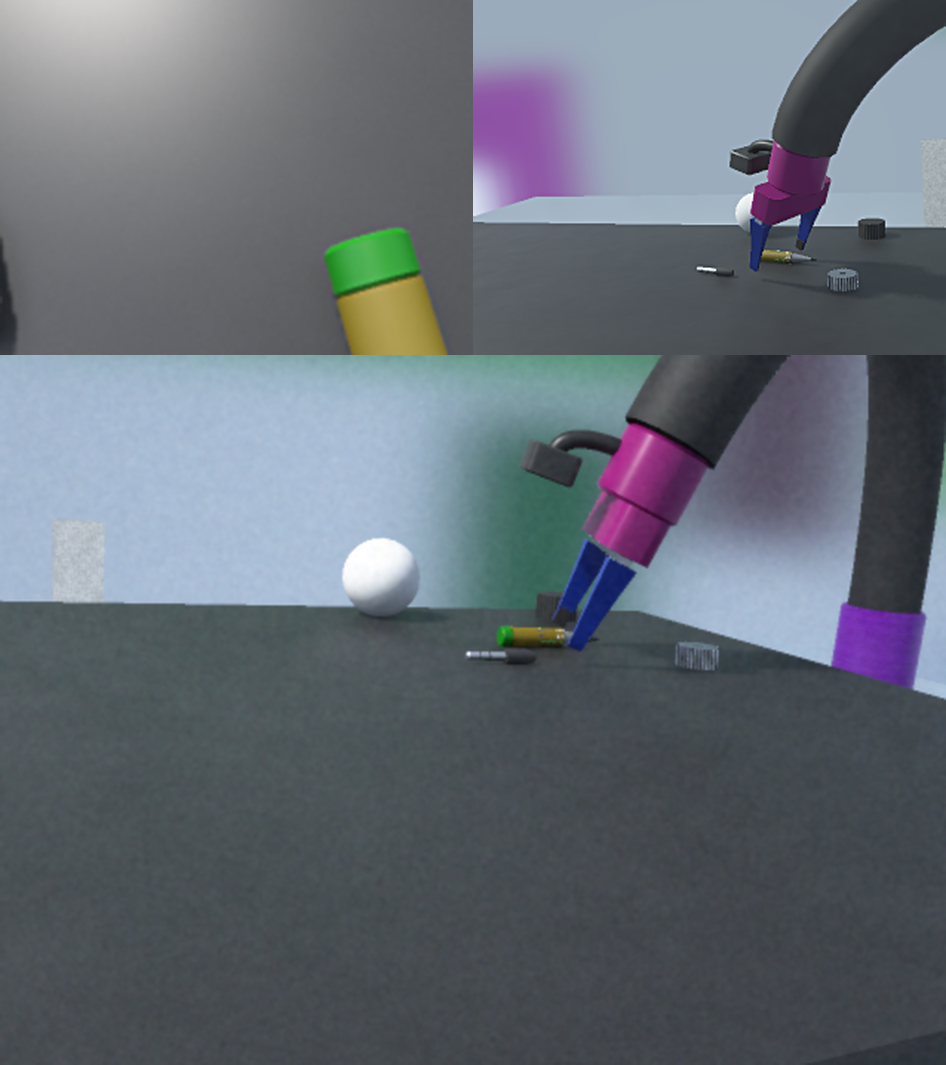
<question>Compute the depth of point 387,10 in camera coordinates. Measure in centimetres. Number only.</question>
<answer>14.2</answer>
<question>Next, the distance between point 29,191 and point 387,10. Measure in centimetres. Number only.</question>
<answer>7.9</answer>
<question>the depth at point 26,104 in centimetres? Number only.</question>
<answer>13.9</answer>
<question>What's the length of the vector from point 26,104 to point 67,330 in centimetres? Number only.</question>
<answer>4.4</answer>
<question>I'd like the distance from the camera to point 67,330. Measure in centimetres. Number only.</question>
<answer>12.8</answer>
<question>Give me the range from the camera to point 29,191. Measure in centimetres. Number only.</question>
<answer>13.5</answer>
